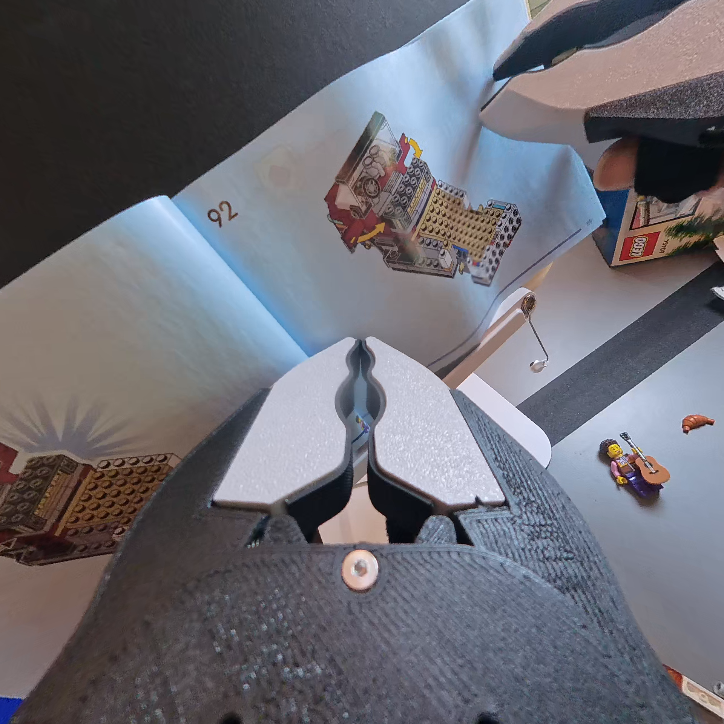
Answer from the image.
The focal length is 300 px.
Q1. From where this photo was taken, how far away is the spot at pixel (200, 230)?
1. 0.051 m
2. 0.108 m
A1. 2

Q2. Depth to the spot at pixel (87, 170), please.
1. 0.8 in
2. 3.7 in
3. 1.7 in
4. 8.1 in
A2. 2

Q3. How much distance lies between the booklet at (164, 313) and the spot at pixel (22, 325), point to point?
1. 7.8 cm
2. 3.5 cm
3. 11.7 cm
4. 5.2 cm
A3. 2

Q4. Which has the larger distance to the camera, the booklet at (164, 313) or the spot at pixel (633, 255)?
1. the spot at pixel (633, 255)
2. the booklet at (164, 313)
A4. 1

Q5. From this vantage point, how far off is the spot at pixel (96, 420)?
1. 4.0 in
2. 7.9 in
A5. 1

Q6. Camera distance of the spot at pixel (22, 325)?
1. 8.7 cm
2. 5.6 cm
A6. 1

